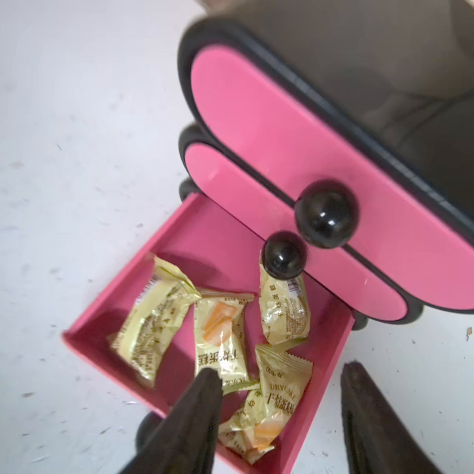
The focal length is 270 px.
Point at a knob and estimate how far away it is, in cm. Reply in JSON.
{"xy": [327, 206], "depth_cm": 11.6}
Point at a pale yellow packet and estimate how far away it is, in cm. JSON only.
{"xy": [153, 321], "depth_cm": 18.9}
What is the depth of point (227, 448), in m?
0.181
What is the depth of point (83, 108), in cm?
27.3
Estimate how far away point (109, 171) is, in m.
0.258
